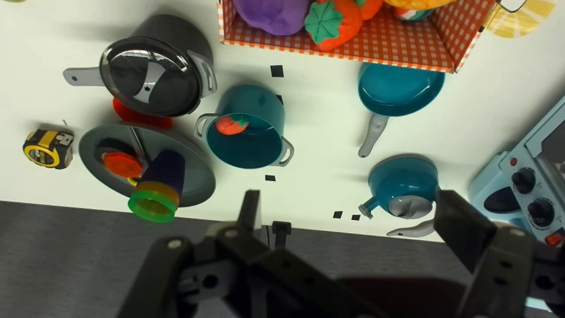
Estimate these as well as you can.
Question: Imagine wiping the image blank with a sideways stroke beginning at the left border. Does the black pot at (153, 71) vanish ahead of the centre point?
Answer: yes

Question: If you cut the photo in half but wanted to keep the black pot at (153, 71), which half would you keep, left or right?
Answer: left

